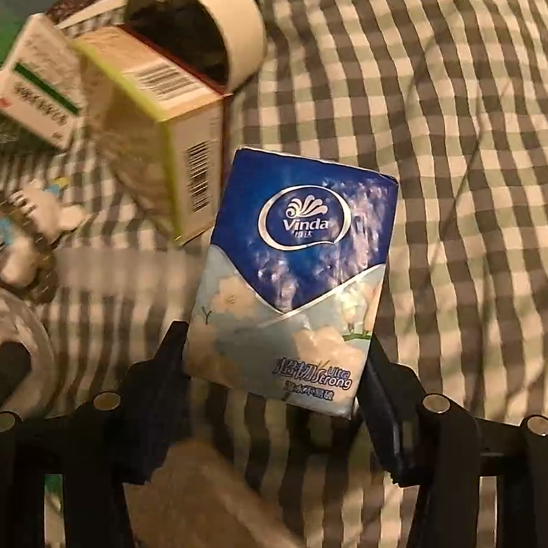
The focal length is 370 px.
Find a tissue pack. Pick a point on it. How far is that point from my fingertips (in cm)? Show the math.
Where the fingertips would meet: pixel (279, 325), depth ≈ 12.9 cm
Tissue pack: pixel (294, 276), depth ≈ 9.8 cm
Ahead = object depth - fingertip depth = 9.8 - 12.9 = -3.1 cm
Right of the fingertips ≈ 0.4 cm
Down from the fingertips ≈ -2.2 cm
Straight-line distance = sqrt(ahead^2 + right^2 + down^2) = sqrt((-3.1)^2 + 0.4^2 + (-2.2)^2) = 3.8 cm
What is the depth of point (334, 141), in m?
0.19
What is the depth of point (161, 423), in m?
0.08
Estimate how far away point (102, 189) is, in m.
0.21
